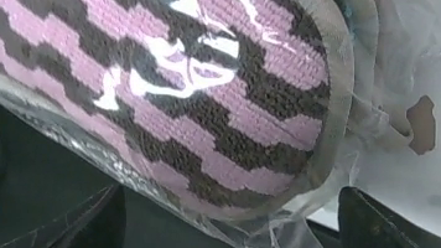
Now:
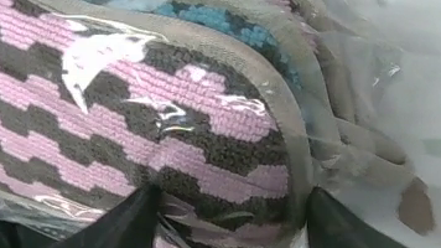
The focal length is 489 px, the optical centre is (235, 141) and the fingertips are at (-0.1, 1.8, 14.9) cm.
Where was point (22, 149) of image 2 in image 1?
[34, 31]
